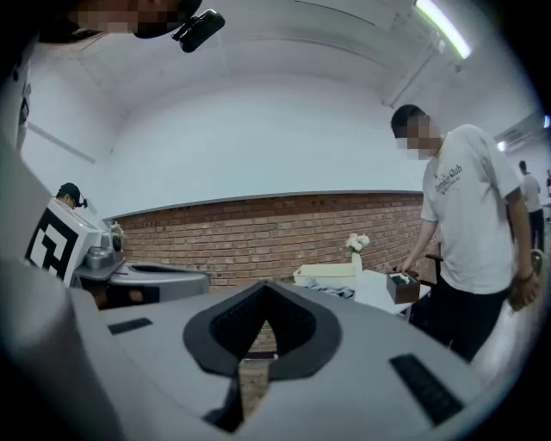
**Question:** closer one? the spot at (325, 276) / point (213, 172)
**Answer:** the spot at (325, 276)

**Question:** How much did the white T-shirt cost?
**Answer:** The photo doesn't show a price, so I can't tell what the T-shirt cost.

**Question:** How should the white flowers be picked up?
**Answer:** Grip them gently by the lower part, below the blooms, so the petals don't get crushed.

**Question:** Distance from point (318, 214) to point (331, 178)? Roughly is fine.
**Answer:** about 12 in

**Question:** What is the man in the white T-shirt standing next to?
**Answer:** He is standing next to a white table with a small brown box on it.

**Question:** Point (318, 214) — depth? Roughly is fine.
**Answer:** about 40 in

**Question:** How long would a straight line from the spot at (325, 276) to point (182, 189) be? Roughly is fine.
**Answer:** about 44 in

